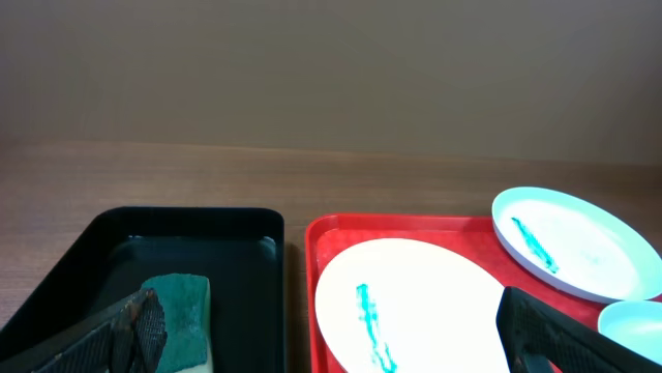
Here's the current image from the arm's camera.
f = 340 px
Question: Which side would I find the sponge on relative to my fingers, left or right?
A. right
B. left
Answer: B

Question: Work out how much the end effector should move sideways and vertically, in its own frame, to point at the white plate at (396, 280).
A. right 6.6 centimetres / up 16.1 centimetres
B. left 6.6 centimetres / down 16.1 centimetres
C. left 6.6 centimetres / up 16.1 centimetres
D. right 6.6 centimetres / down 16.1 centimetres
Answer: D

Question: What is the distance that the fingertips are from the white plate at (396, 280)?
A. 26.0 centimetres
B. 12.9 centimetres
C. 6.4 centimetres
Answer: A

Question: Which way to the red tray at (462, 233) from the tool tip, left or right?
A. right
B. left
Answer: A

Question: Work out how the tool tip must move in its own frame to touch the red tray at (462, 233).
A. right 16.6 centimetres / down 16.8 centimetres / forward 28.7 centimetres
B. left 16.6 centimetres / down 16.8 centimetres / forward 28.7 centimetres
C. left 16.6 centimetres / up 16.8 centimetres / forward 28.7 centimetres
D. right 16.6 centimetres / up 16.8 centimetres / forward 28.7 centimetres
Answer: A

